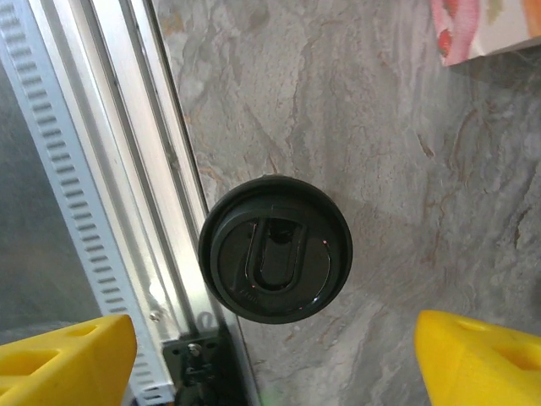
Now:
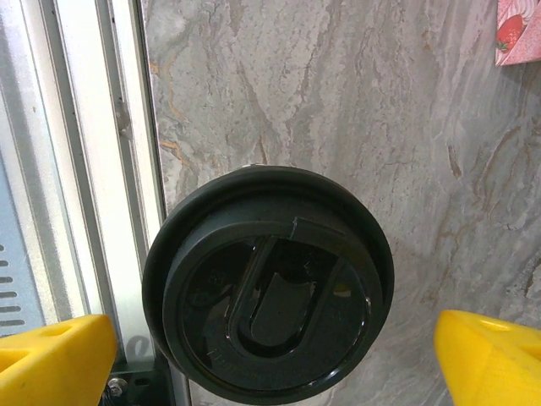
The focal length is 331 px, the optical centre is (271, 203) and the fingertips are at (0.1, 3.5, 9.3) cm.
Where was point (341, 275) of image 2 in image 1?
[307, 235]
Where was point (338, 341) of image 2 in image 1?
[317, 277]
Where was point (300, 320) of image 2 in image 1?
[290, 266]
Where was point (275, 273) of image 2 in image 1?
[268, 239]
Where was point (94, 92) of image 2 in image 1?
[150, 142]
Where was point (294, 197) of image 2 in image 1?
[275, 194]
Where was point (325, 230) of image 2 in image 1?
[290, 210]
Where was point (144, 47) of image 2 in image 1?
[179, 107]
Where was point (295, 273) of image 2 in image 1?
[281, 237]
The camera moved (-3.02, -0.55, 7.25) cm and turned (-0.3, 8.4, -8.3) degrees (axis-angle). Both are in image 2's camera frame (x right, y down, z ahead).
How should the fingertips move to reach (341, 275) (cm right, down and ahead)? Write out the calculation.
Match in image 1: (307, 235)
Lens distortion: small
Corrected for the turn = (307, 235) rotated by (0.3, -8.4, 8.3) degrees = (254, 234)
Disparity in x = 254 - 341 = -87 px
Pixels from centre = 254 - 271 = -17 px
Depth = (focal length * move right - pixels from centre * move ahead) / disparity = (331 * (-3.02) - (-17) * 7.25) / (-87) = (-999.62 - (-123.25)) / (-87) = -876.37 / (-87) = 10.1 cm
Right of the camera = (x - centre x) * depth / focal length = (341 - 271) * 10.1 / 331 = 2.1 cm
Down from the camera = (y - centre y) * depth / focal length = (275 - 203) * 10.1 / 331 = 2.2 cm
Offset = (right, down, depth) - fingertips = (2.1, 2.2, 10.1) - (0.1, 3.5, 9.3) = (2.0, -1.3, 0.8) cm
If I closed now, would that point be between the fingertips? maybe
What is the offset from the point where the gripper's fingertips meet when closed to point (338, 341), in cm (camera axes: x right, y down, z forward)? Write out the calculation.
Match in image 1: (317, 277)
Lens distortion: small
Corrected for the turn = (317, 277) rotated by (0.3, -8.4, 8.3) degrees = (257, 277)
Disparity in x = 257 - 338 = -81 px
Pixels from centre = 257 - 271 = -14 px
Depth = (focal length * move right - pixels from centre * move ahead) / disparity = (331 * (-3.02) - (-14) * 7.25) / (-81) = (-999.62 - (-101.5)) / (-81) = -898.12 / (-81) = 11.1 cm
Right of the camera = (x - centre x) * depth / focal length = (338 - 271) * 11.1 / 331 = 2.2 cm
Down from the camera = (y - centre y) * depth / focal length = (341 - 203) * 11.1 / 331 = 4.6 cm
Offset = (right, down, depth) - fingertips = (2.2, 4.6, 11.1) - (0.1, 3.5, 9.3) = (2.1, 1.1, 1.8) cm
If I closed now, would that point be between the fingertips? no
